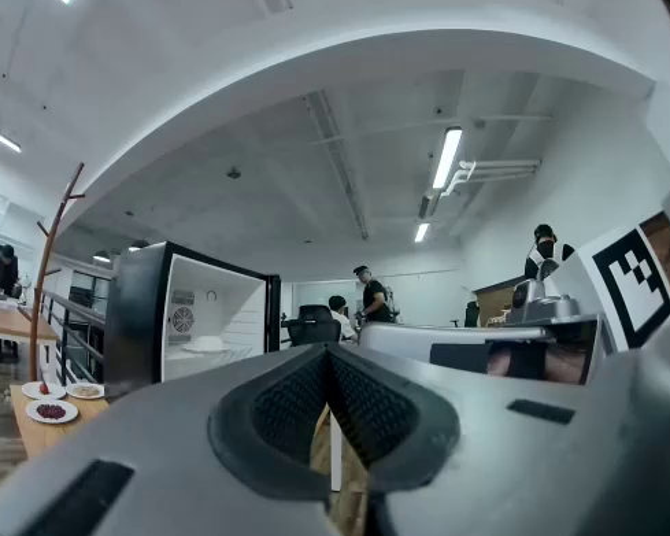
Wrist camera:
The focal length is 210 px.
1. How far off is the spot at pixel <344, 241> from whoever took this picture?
Maybe 557.8 cm.
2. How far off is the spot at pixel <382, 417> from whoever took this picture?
Maybe 7.2 cm.
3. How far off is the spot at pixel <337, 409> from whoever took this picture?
Maybe 10.2 cm.
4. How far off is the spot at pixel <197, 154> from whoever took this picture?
Maybe 225.0 cm.
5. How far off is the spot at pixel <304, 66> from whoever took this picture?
Maybe 65.5 cm.
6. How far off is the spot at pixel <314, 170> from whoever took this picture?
Maybe 294.3 cm.
